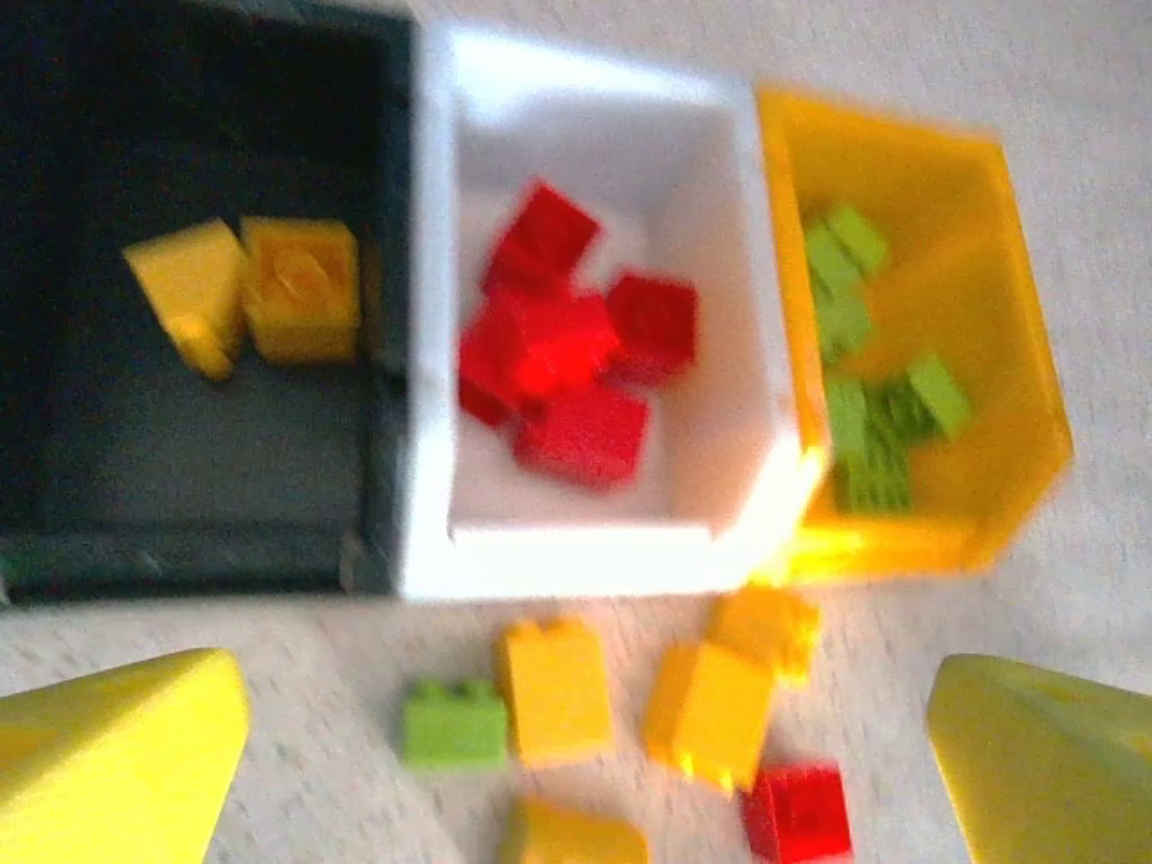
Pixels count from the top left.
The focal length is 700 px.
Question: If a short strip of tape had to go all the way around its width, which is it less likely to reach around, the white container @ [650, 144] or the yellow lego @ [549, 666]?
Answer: the white container

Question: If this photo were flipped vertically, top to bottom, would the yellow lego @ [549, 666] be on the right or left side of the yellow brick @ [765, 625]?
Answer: left

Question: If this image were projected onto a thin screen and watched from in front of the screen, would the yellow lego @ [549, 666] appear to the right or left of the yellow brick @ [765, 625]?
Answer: left

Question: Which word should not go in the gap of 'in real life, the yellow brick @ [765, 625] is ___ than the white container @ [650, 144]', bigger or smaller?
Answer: bigger

